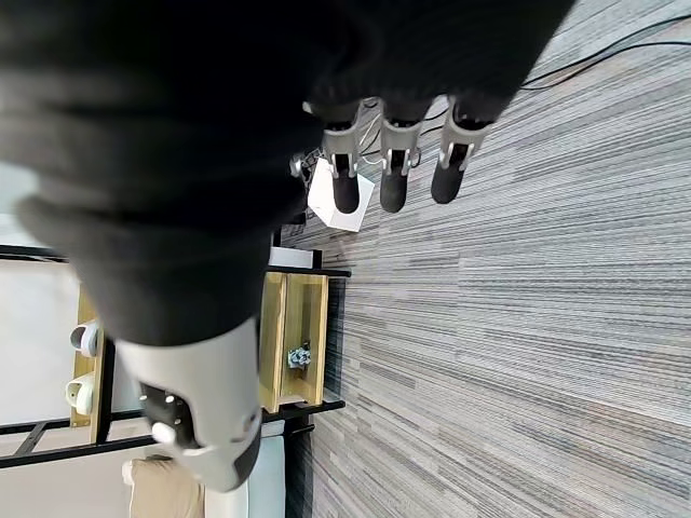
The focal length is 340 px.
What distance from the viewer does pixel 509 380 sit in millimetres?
745

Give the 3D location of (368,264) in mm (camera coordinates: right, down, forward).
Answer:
(140, -38, 1244)

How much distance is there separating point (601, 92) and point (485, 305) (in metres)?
0.470

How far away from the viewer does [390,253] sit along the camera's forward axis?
1.141 metres

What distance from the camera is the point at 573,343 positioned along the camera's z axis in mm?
638

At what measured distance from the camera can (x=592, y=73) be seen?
0.635m

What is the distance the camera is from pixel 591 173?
630 millimetres

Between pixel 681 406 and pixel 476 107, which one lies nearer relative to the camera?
pixel 476 107

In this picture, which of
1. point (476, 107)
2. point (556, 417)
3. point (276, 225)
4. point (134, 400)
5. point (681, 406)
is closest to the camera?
point (276, 225)

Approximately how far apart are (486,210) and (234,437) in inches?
34.31

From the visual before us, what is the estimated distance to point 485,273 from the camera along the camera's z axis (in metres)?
0.815

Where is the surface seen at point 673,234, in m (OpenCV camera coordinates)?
(0.531, -0.063, 0.522)

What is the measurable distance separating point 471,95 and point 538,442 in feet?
2.651

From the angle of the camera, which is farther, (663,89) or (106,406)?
(106,406)

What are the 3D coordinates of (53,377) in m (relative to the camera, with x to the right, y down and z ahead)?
(-0.927, 0.340, 1.127)

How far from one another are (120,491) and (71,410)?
0.924 m

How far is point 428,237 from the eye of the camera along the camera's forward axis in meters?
0.990

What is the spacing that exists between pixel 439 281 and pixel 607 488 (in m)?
0.531

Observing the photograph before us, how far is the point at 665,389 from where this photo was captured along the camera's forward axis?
515 millimetres

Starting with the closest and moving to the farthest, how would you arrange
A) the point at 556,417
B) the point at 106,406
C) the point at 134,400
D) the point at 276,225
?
the point at 276,225
the point at 556,417
the point at 106,406
the point at 134,400

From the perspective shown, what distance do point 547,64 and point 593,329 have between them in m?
0.551

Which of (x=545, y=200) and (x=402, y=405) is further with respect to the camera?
(x=402, y=405)

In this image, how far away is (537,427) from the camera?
68.4 centimetres
